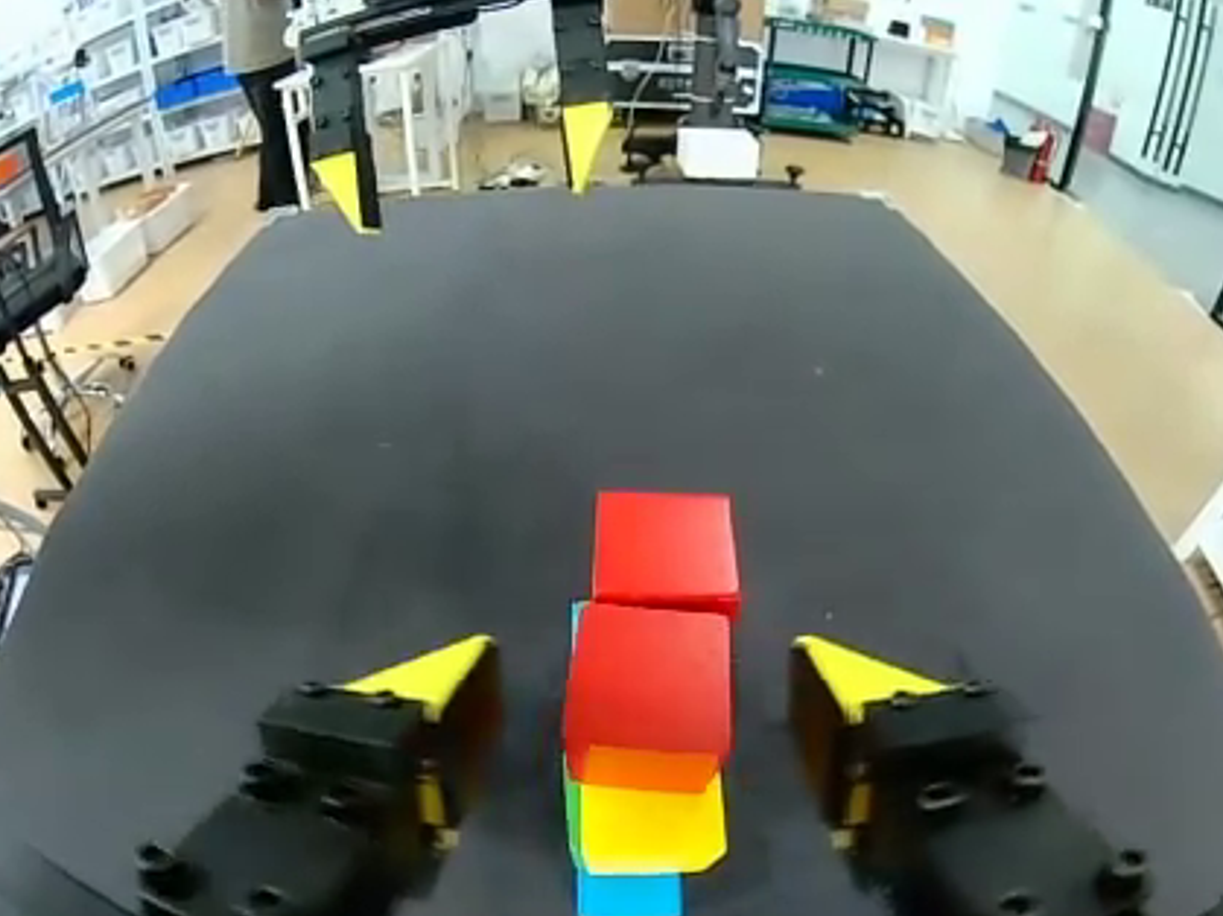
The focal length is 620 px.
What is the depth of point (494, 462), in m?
0.306
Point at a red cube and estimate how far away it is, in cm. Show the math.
Location: (664, 546)
Opposite edges: (597, 549), (734, 557)
Apparent size = sqrt((734 - 597)^2 + (557 - 549)^2) = 137 px
Actual size: about 2.9 cm
Distance from the camera = focal length * actual size / apparent size = 620 * 2.9 / 137 = 13.1 cm
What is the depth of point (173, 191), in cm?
225.7
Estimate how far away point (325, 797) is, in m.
0.055
